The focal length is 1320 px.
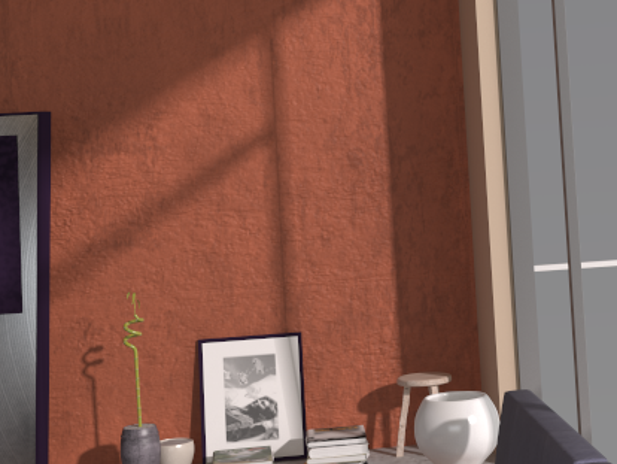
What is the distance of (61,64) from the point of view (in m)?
6.05

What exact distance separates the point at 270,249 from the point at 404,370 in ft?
2.70

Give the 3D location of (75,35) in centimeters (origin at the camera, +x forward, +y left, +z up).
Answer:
(605, 104, 89)

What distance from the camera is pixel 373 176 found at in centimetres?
607

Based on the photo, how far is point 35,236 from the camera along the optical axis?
5.66m

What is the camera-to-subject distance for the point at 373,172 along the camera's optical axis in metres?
6.07

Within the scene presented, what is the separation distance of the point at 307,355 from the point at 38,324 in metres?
1.20

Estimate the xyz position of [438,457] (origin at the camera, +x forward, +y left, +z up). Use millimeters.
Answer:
(3407, -334, -571)

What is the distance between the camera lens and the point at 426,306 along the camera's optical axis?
6.10 metres

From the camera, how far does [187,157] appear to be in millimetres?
6068

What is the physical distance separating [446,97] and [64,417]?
2212 mm

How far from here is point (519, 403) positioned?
3.00 m

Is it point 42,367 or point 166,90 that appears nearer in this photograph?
point 42,367

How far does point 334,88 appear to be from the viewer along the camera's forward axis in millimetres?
6062

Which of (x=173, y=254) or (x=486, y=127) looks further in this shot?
(x=173, y=254)

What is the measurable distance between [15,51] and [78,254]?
94 cm

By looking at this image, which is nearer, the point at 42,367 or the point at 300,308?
the point at 42,367

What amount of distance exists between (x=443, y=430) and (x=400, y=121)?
287 centimetres

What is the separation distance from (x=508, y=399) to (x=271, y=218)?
121 inches

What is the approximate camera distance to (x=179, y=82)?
6.06 metres

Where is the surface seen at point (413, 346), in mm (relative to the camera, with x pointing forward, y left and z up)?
(6100, -483, -524)
